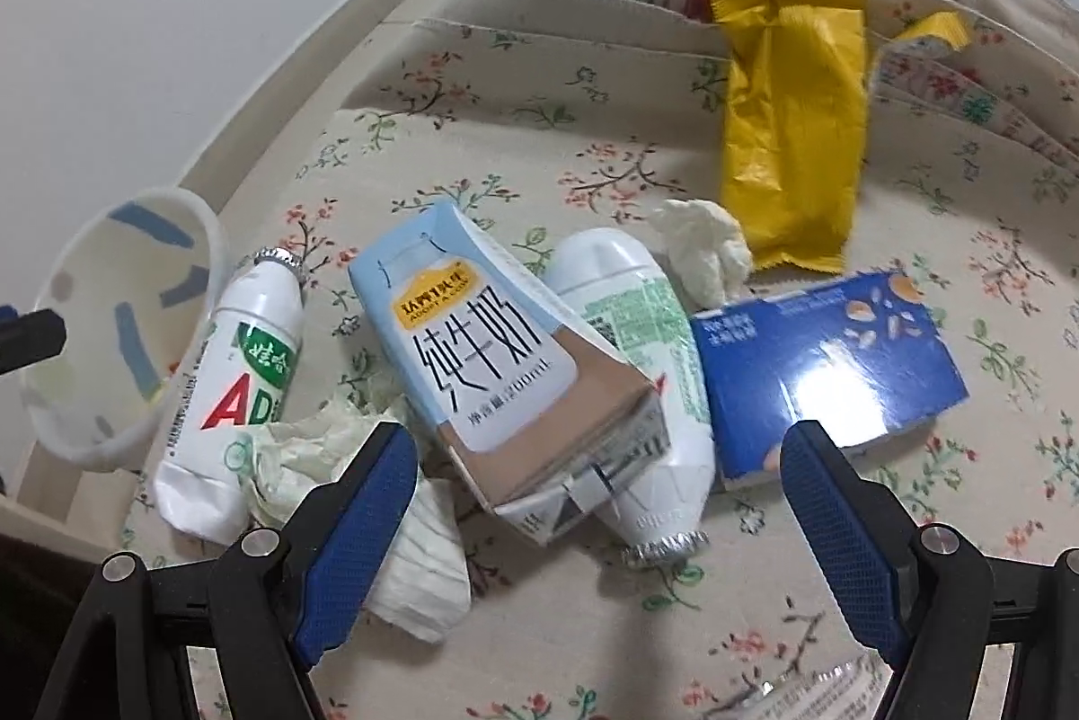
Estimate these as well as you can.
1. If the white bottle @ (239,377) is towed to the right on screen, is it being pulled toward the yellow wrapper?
yes
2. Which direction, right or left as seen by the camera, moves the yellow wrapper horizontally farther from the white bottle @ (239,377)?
right
